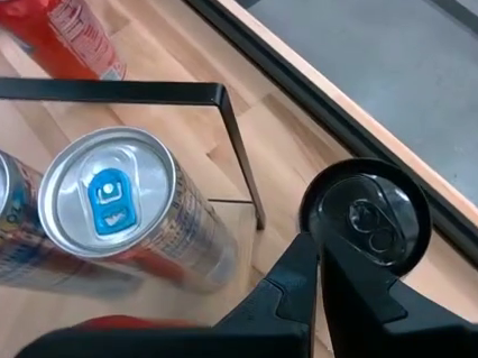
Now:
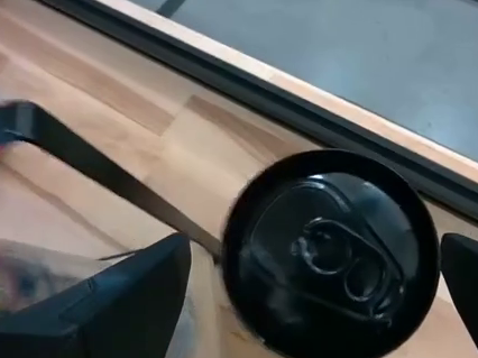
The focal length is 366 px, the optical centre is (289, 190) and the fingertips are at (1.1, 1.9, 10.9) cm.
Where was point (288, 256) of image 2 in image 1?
[340, 216]
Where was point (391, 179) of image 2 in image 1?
[414, 189]
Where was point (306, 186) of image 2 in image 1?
[361, 179]
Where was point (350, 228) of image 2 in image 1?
[382, 210]
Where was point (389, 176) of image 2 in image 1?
[414, 188]
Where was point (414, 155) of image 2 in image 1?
[436, 192]
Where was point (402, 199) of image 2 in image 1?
[417, 203]
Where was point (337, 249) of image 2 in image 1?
[371, 219]
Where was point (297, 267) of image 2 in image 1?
[344, 223]
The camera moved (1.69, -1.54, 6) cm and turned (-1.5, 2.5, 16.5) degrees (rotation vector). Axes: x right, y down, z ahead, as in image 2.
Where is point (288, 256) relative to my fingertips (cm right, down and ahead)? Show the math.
Match in image 1: (340, 216)
Lens distortion: small
Corrected for the turn = (340, 216) rotated by (1.5, -2.5, -16.5) degrees = (328, 193)
Shift in y = 193 - 256 = -63 px
Pixels from centre = 193 - 190 = 3 px
Depth = (focal length * move down - pixels from centre * move ahead) / shift = (366 * (-1.54) - 3 * 6) / (-63) = (-563.64 - 18) / (-63) = -581.64 / (-63) = 9.2 cm
Right of the camera = (x - centre x) * depth / focal length = (288 - 289) * 9.2 / 366 = 0.0 cm
Down from the camera = (y - centre y) * depth / focal length = (256 - 190) * 9.2 / 366 = 1.7 cm
From the fingertips = (right, down, depth) - fingertips = (0.0, 1.7, 9.2) - (1.1, 1.9, 10.9) = (-1.1, -0.2, -1.7) cm
Would the fingertips close on that exact spot? yes
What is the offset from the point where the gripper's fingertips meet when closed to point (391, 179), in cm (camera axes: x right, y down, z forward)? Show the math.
Match in image 1: (414, 189)
Lens distortion: small
Corrected for the turn = (414, 189) rotated by (1.5, -2.5, -16.5) degrees = (390, 147)
Shift in y = 147 - 179 = -32 px
Pixels from centre = 147 - 190 = -43 px
Depth = (focal length * move down - pixels from centre * move ahead) / shift = (366 * (-1.54) - (-43) * 6) / (-32) = (-563.64 - (-258)) / (-32) = -305.64 / (-32) = 9.6 cm
Right of the camera = (x - centre x) * depth / focal length = (391 - 289) * 9.6 / 366 = 2.7 cm
Down from the camera = (y - centre y) * depth / focal length = (179 - 190) * 9.6 / 366 = -0.3 cm
From the fingertips = (right, down, depth) - fingertips = (2.7, -0.3, 9.6) - (1.1, 1.9, 10.9) = (1.6, -2.2, -1.3) cm
Would the fingertips close on that exact spot? no
